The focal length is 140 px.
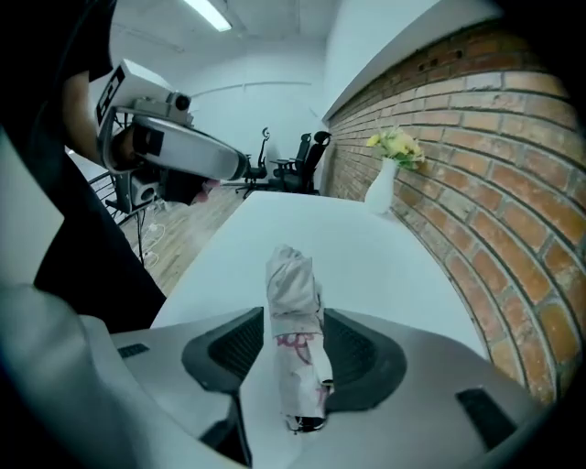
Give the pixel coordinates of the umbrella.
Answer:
[295, 303]

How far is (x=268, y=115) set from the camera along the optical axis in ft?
6.290

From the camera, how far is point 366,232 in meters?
0.365

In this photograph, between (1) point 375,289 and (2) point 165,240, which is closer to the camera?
(1) point 375,289

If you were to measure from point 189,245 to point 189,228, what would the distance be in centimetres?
37.0

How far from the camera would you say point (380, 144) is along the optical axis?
36.3cm

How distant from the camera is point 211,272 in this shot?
0.725ft

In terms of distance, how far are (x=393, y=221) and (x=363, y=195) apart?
39.5cm

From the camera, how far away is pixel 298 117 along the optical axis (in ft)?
6.313

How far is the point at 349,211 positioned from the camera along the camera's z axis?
0.467m

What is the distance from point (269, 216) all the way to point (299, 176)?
144.8 centimetres

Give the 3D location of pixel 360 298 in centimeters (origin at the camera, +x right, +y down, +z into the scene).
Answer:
(11.0, 10.0, 20.4)

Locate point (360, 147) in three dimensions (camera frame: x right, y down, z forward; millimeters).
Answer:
(474, -633, 820)

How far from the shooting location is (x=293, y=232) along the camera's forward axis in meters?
0.338

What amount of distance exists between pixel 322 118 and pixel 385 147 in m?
2.060

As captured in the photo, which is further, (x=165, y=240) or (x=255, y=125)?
(x=255, y=125)

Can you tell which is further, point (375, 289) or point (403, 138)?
point (403, 138)

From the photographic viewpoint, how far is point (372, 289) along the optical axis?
8.62 inches
